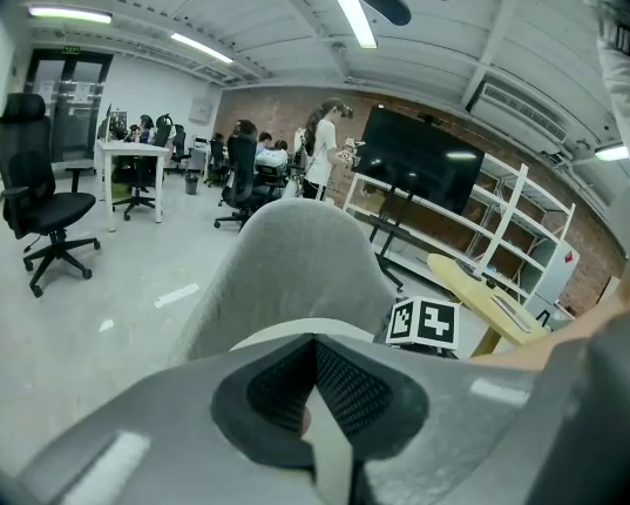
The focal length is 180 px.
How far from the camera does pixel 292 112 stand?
113.79 inches

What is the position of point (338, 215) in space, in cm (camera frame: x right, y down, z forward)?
(4.8, -7.5, 35.3)

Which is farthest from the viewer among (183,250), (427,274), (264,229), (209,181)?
(209,181)

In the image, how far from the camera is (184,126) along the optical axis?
3269 millimetres

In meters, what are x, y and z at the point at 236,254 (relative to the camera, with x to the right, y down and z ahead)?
(-0.118, 0.003, 0.253)

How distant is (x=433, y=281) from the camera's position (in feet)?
6.595

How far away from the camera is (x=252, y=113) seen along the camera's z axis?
3253 mm

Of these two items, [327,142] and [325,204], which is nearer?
[325,204]

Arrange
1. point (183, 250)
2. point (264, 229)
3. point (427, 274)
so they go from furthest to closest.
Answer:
point (427, 274)
point (183, 250)
point (264, 229)

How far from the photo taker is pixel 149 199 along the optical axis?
1558 millimetres

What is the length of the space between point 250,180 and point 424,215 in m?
2.371

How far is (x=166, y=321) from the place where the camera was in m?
0.723

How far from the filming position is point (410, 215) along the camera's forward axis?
2440 mm

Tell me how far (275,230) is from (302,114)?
361.7 centimetres

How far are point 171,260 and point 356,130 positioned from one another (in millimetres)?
3053

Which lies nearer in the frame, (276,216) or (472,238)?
(276,216)

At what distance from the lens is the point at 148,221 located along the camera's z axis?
55.26 inches

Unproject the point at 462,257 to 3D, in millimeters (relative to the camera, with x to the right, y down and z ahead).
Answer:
(1865, 81, 1876)

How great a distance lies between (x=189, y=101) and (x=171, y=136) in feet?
7.227

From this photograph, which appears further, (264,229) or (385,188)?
(385,188)

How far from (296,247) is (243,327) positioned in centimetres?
17.5

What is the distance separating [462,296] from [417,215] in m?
2.435

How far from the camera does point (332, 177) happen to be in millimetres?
2934
